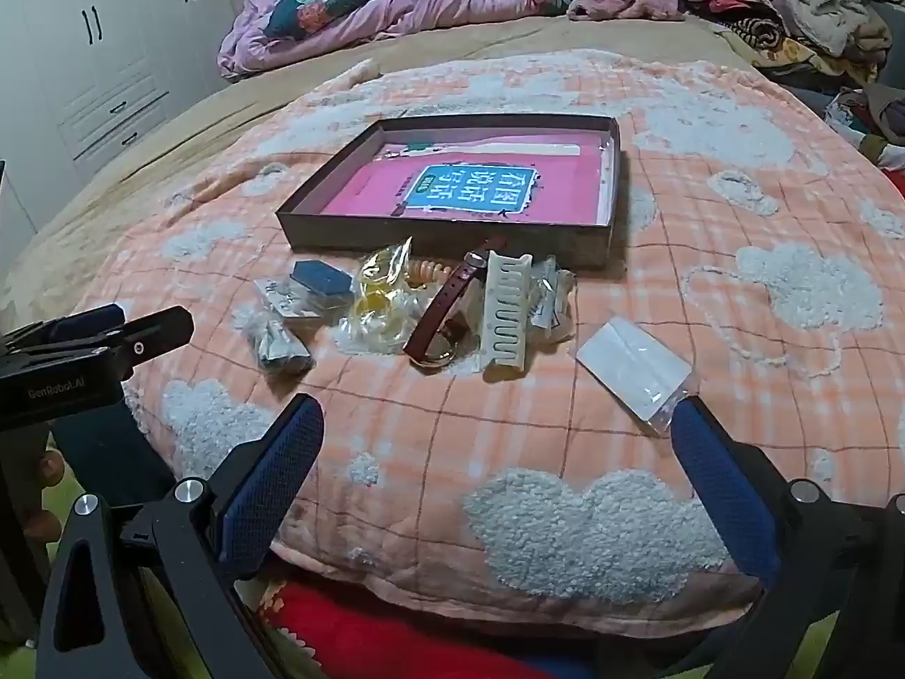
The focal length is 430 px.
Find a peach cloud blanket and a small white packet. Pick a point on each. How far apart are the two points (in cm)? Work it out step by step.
Peach cloud blanket: at (746, 311), depth: about 27.0 cm
Small white packet: at (638, 370), depth: about 23.6 cm
Difference in the image plane: about 10.1 cm
Depth difference = 27.0 - 23.6 = 3.4 cm
Total distance = sqrt(difference in the image plane^2 + depth difference^2) = sqrt(10.1^2 + 3.4^2) = 10.7 cm
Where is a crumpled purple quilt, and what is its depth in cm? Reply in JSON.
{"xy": [376, 4], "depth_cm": 137.4}
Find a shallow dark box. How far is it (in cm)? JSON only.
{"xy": [446, 240], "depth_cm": 33.8}
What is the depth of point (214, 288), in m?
0.360
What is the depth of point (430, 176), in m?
0.448
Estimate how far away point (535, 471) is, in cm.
22.1
